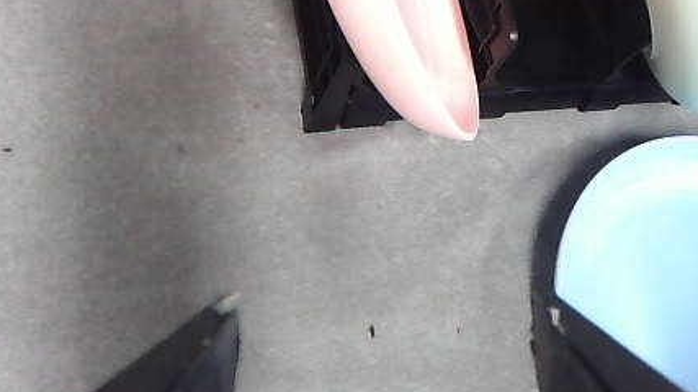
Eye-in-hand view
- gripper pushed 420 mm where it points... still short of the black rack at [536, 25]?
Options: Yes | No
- No
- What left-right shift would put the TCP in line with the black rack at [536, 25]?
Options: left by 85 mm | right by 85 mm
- right by 85 mm
